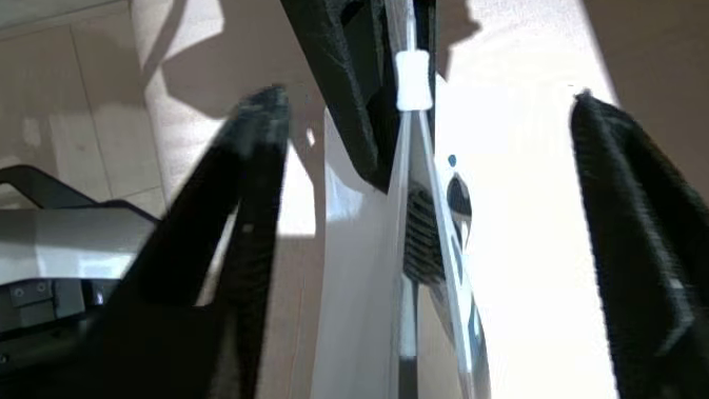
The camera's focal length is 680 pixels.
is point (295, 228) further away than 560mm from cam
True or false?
false
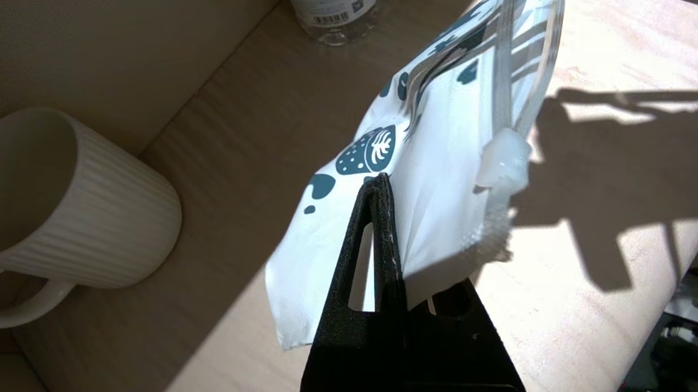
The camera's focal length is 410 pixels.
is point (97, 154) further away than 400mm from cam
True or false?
false
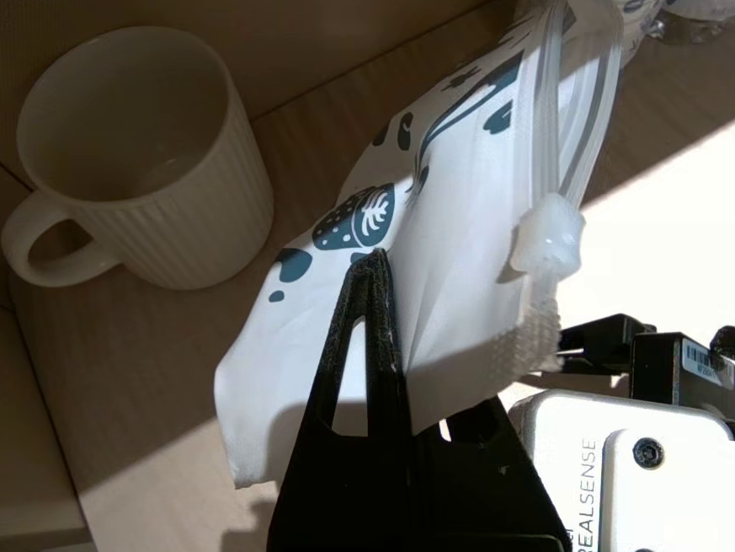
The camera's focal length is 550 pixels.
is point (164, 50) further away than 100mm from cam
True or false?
true
